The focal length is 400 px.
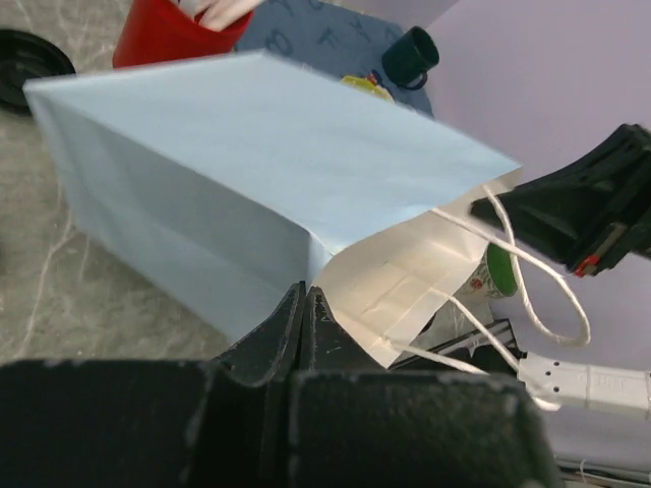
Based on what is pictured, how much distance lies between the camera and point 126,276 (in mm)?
416

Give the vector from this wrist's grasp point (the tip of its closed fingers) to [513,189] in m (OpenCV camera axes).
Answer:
(0.154, -0.062, 0.161)

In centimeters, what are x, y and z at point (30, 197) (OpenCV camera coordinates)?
(-28.3, -4.7, 37.9)

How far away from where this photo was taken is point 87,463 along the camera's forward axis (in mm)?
29

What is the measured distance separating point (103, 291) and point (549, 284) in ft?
2.58

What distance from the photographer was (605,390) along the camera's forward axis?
18.97 inches

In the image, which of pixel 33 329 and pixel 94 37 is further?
pixel 94 37

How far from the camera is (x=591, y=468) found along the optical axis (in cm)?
74.9

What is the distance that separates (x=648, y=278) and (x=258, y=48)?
0.75m

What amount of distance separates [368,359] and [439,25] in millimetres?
1041

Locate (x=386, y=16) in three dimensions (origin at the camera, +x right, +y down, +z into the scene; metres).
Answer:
(0.139, -0.518, 0.889)

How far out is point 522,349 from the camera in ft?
2.81

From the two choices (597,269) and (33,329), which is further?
(33,329)

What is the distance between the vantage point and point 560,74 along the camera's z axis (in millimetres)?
746

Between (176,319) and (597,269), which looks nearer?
(597,269)

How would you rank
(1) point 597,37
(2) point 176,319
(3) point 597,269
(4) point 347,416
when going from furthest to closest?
(1) point 597,37, (2) point 176,319, (3) point 597,269, (4) point 347,416

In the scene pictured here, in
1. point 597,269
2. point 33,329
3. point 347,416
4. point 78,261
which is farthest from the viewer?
point 78,261

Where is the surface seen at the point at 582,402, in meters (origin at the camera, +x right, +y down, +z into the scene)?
(0.325, 0.196, 0.495)

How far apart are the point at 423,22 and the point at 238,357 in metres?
1.05

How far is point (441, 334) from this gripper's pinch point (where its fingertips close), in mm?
628

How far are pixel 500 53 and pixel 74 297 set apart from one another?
34.78 inches

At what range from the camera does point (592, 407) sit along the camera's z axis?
0.49 metres

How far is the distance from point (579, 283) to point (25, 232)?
0.86 meters

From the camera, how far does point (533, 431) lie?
0.03 m

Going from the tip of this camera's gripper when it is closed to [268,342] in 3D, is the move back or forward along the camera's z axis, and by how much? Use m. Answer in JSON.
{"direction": "back", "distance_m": 0.059}

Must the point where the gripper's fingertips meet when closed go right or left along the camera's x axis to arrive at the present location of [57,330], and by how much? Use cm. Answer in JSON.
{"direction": "left", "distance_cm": 24.2}

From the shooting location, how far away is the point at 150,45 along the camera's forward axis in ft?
1.32
